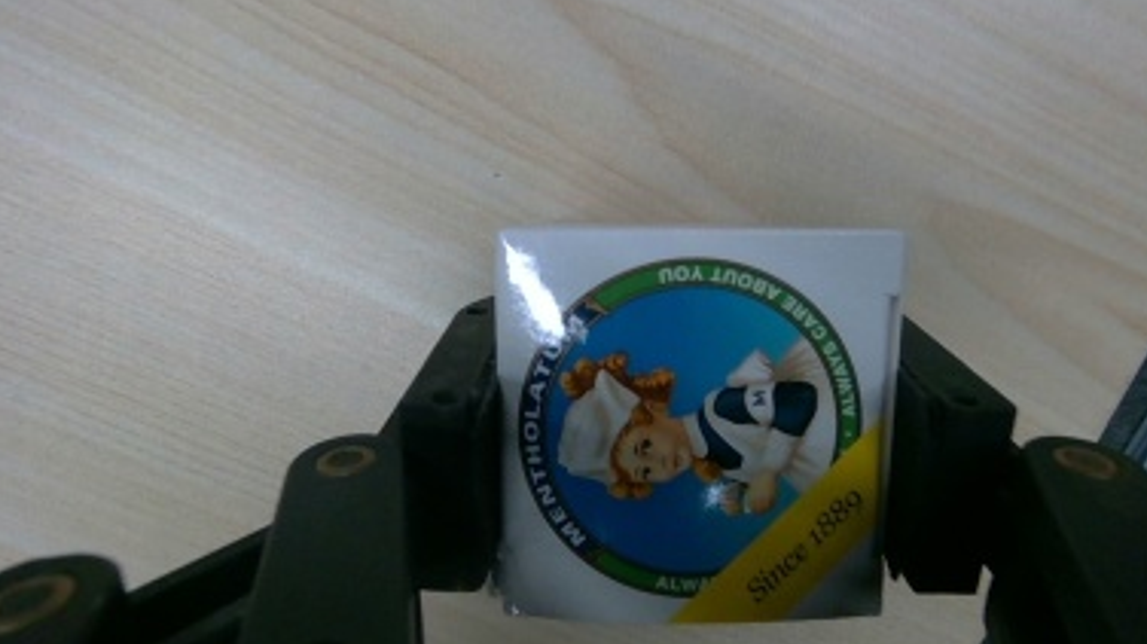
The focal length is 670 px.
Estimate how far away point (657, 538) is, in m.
0.077
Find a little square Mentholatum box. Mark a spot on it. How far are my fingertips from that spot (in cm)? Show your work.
Where the fingertips would meet: pixel (667, 343), depth ≈ 11.2 cm
Little square Mentholatum box: pixel (700, 343), depth ≈ 7.6 cm
Forward = object depth - fingertip depth = 7.6 - 11.2 = -3.6 cm
Right of the fingertips ≈ 0.1 cm
Down from the fingertips ≈ -0.2 cm
Distance = √(forward² + right² + down²) = √((-3.6)² + 0.1² + (-0.2)²) = 3.6 cm
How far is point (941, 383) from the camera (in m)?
0.075
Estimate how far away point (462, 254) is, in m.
0.134
